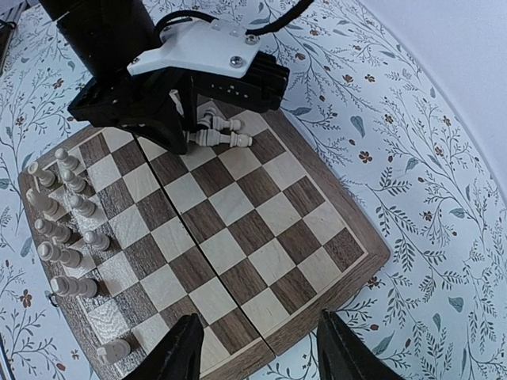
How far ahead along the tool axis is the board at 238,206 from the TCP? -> 0.143 meters.
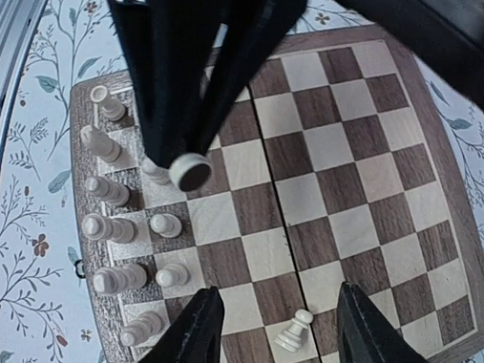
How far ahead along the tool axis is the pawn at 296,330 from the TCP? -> 0.049 meters.
